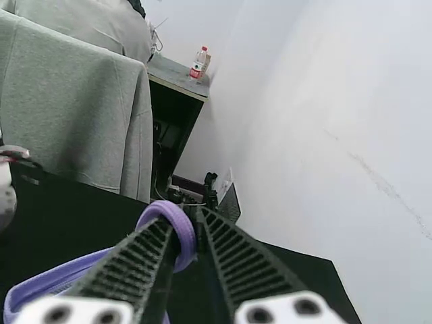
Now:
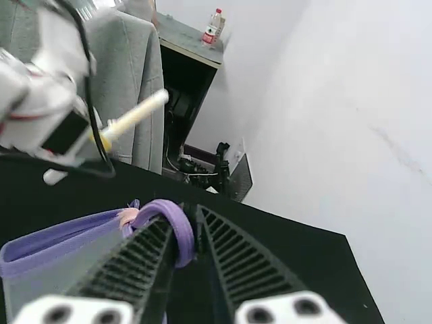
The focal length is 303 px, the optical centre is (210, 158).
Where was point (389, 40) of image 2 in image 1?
[362, 75]
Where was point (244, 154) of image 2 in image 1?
[232, 184]
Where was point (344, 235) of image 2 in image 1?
[331, 261]
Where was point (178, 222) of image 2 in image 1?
moved
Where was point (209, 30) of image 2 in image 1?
[196, 66]
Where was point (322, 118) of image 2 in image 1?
[304, 147]
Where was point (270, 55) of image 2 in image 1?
[254, 89]
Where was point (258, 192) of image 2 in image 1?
[246, 221]
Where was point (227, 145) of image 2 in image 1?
[215, 175]
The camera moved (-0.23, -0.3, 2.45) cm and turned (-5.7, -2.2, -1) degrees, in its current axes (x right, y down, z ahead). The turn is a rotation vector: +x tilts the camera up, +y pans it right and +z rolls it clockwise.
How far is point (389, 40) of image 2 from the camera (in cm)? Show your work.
In image 1: (362, 75)
Lens distortion: small
Without the rotation = (362, 75) rotated by (5.7, 2.2, 1) degrees = (384, 42)
Parallax in x = 384 - 389 = -5 px, too small to triangulate
Depth: about 85.9 cm
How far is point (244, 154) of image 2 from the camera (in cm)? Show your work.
In image 1: (232, 184)
Lens distortion: small
Without the rotation = (232, 184) rotated by (5.7, 2.2, 1) degrees = (243, 154)
Parallax in x = 243 - 244 = -1 px, too small to triangulate
Depth: about 166.4 cm
